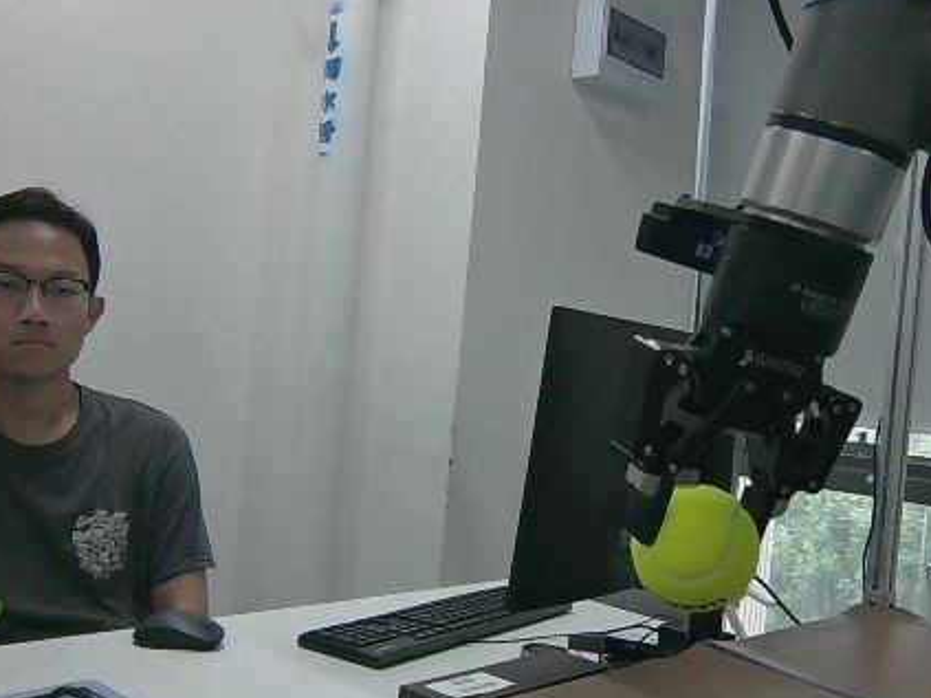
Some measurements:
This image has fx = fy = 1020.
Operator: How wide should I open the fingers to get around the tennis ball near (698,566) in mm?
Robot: about 54 millimeters
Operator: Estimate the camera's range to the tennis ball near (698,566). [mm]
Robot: about 510 millimeters
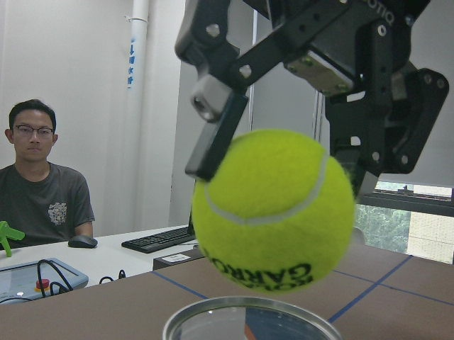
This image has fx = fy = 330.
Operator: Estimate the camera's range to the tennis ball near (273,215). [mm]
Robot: about 124 millimeters
